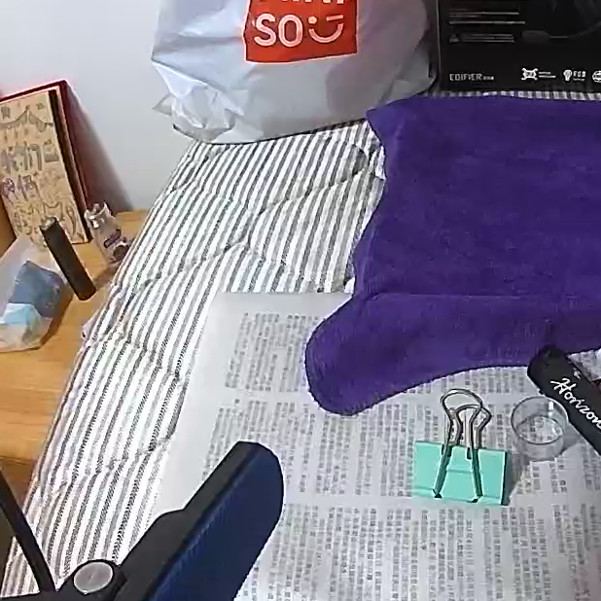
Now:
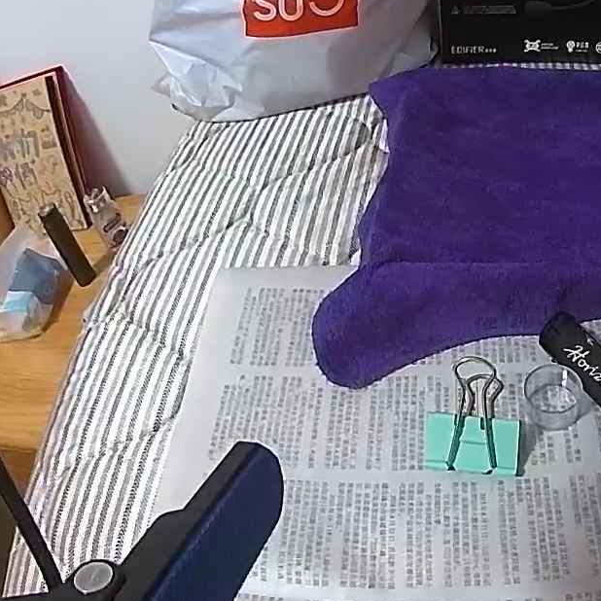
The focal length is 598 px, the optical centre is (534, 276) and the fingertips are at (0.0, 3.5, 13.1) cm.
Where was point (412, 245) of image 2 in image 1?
[405, 275]
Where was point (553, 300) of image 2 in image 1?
[543, 331]
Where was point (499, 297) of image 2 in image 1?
[489, 328]
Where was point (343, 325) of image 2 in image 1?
[335, 353]
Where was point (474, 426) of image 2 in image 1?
[461, 456]
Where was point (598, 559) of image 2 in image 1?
[580, 588]
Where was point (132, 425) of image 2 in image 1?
[128, 444]
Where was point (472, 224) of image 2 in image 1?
[465, 254]
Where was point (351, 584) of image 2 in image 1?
out of view
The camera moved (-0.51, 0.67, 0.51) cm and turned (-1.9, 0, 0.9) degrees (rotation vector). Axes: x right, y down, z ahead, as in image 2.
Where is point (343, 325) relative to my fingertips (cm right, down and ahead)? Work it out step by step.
Match in image 1: (335, 353)
Lens distortion: too large to triangulate
Estimated depth ~ 27.6 cm
Right of the camera ~ -9.1 cm
Down from the camera ~ 2.3 cm
Offset = (right, down, depth) - fingertips = (-9.1, 2.3, 27.6) - (0.0, 3.5, 13.1) = (-9.1, -1.2, 14.5) cm
Is that point where the fingertips would close? no
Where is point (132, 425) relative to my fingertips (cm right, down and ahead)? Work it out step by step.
Match in image 1: (128, 444)
Lens distortion: too large to triangulate
Estimated depth ~ 25.9 cm
Right of the camera ~ -21.4 cm
Down from the camera ~ 7.9 cm
Offset = (right, down, depth) - fingertips = (-21.4, 7.9, 25.9) - (0.0, 3.5, 13.1) = (-21.4, 4.4, 12.8) cm
Is that point where the fingertips would close? no
